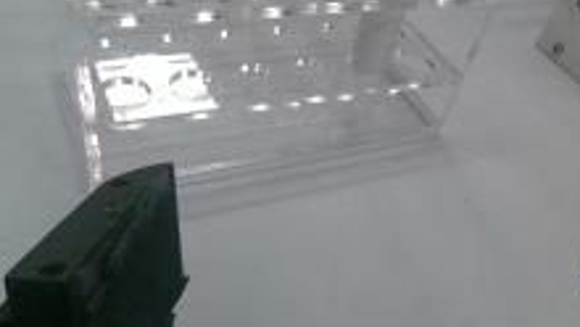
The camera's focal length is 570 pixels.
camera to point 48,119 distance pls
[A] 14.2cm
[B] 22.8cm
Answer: B
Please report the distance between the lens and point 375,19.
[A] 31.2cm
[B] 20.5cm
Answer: B
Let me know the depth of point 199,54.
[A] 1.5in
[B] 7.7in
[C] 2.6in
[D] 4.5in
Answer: B
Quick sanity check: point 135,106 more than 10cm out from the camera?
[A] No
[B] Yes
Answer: B
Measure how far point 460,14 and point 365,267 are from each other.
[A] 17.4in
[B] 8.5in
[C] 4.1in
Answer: C
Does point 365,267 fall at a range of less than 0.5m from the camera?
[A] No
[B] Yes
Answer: B
